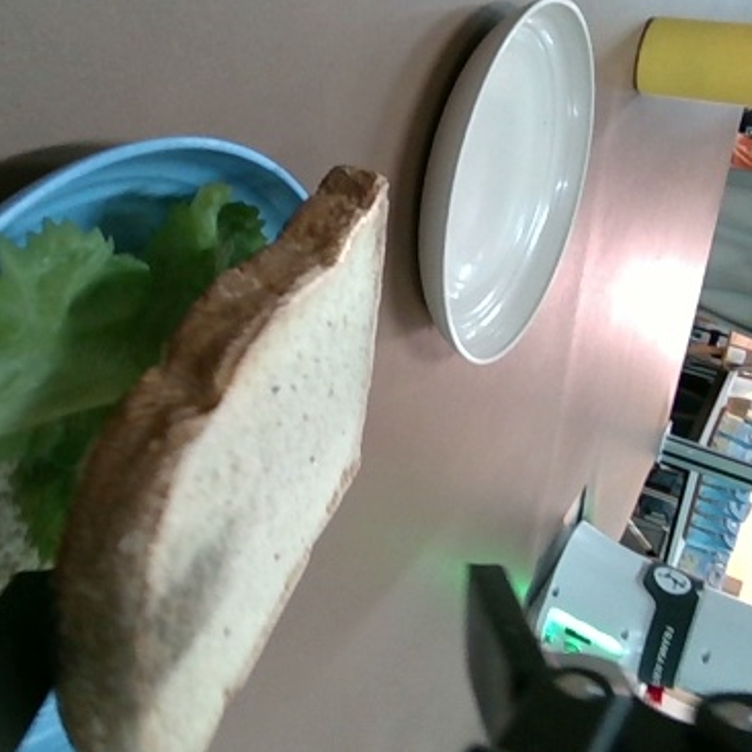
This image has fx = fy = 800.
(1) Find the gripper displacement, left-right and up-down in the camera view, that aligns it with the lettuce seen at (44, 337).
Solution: 5 cm to the left and 5 cm up.
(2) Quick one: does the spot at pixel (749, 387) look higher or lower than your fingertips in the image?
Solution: Higher.
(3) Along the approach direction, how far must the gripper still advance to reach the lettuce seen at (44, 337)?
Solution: Roughly 1 cm.
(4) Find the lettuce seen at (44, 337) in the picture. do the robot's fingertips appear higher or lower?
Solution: Lower.
